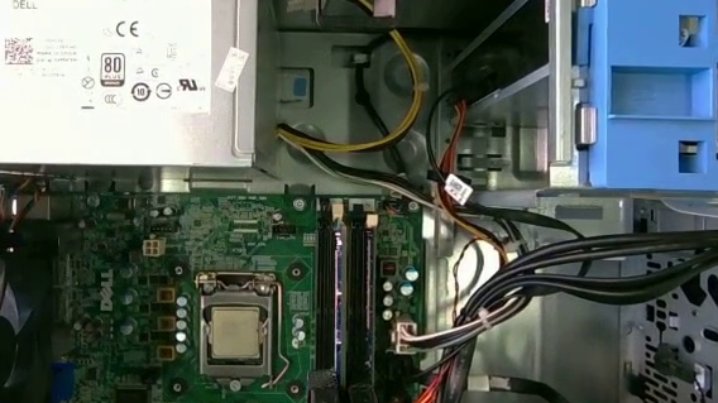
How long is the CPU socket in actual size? In real life, the CPU socket is about 0.065 metres long.
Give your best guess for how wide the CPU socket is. For the CPU socket, the width is 0.045 metres.
